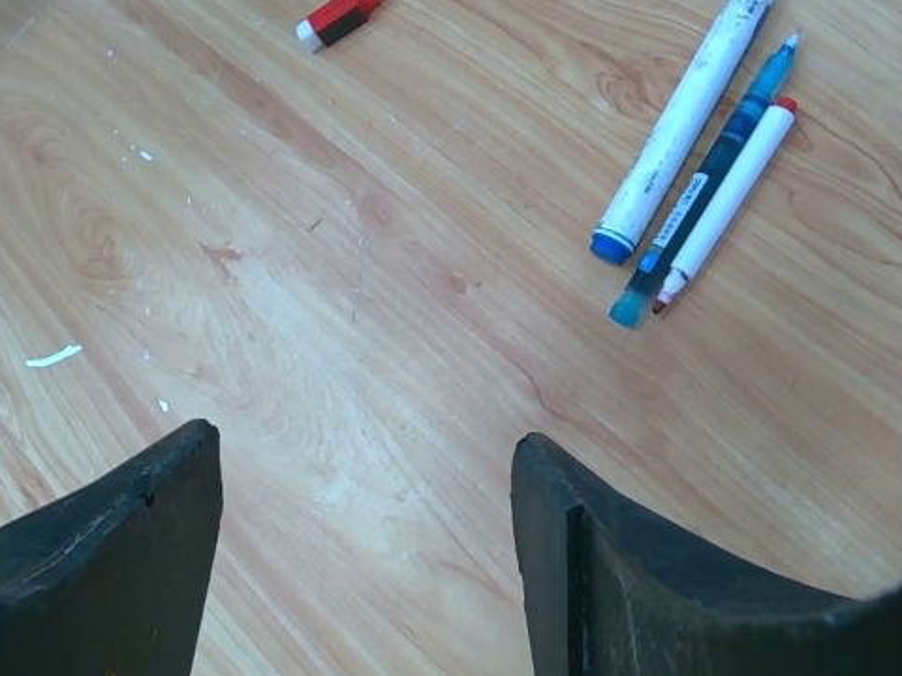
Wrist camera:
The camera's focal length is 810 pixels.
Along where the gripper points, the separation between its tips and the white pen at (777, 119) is 6.2 inches.
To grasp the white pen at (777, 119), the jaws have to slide right.
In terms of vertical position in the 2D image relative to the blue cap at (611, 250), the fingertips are further down.
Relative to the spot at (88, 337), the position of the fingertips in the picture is lower.
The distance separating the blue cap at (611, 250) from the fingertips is 6.6 inches.
